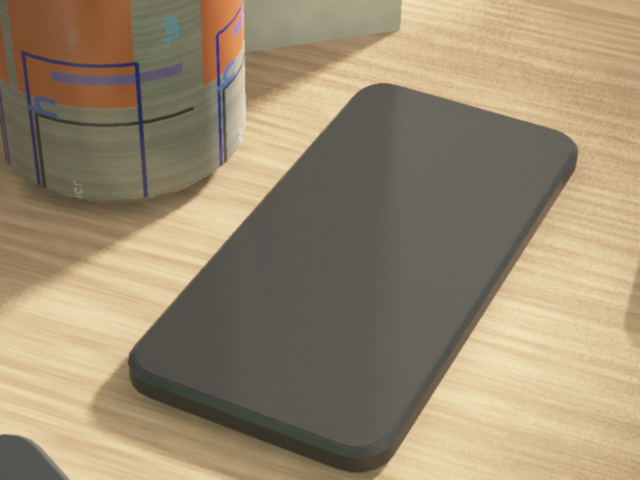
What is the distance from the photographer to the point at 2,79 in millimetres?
438

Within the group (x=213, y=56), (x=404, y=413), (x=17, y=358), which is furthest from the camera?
(x=213, y=56)

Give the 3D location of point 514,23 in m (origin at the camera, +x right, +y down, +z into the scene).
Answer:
(0.067, -0.074, 0.538)

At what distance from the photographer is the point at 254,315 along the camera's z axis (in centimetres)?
40.6

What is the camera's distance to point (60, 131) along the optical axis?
17.13 inches

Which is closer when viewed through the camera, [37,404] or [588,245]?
[37,404]

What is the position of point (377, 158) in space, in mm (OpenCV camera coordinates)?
(17, -24, 461)

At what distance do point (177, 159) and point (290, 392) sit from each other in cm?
9.2

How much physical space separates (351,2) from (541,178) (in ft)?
0.344

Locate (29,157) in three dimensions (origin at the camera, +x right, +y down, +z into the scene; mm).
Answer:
(-83, -24, 448)

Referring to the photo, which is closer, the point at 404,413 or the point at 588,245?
the point at 404,413

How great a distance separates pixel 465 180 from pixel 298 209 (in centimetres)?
5.0

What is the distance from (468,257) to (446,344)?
0.036 metres

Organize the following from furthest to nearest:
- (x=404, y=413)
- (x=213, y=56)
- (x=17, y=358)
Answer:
(x=213, y=56)
(x=17, y=358)
(x=404, y=413)

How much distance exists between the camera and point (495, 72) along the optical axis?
1.685 feet

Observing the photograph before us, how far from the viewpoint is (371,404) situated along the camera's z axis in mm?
382

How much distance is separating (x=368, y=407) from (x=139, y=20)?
119 mm

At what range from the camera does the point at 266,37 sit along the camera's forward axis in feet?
1.705

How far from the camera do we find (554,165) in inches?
18.09

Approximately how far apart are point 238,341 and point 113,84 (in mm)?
80

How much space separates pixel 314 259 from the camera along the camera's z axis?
42.4 cm

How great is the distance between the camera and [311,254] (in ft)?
1.398
